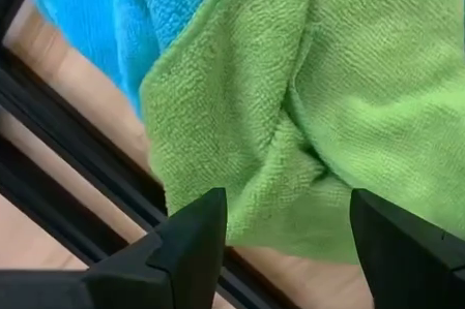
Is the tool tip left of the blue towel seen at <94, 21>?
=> no
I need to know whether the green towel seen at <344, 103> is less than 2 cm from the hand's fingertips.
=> no
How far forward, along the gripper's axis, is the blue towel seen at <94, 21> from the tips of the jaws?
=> approximately 7 cm
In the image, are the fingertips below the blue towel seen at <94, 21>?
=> yes
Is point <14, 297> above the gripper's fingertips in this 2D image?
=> no
